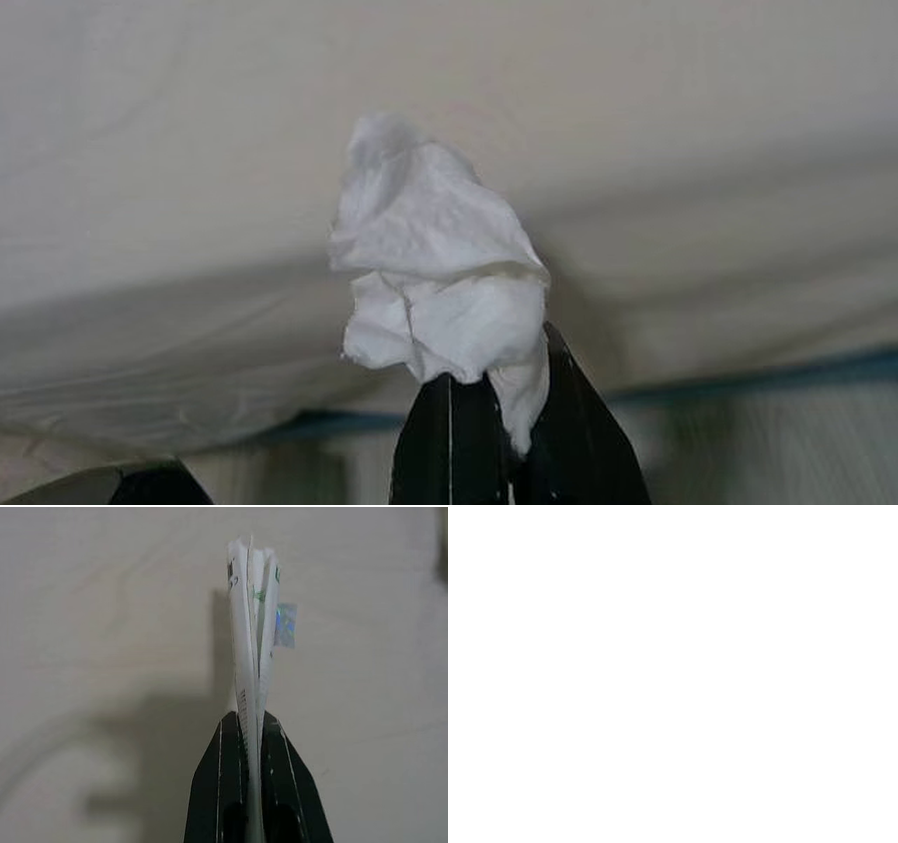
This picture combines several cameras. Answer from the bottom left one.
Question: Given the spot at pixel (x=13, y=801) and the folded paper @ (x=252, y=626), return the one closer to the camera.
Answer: folded paper @ (x=252, y=626)

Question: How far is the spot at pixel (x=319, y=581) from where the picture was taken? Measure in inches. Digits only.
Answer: 8.2

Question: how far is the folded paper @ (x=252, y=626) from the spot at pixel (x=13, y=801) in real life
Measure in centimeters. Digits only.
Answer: 15.2

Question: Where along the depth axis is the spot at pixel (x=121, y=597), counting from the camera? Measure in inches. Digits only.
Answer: 7.4

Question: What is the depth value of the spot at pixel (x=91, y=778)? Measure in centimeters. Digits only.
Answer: 15.3

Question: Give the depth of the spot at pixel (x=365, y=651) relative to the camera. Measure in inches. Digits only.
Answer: 7.6

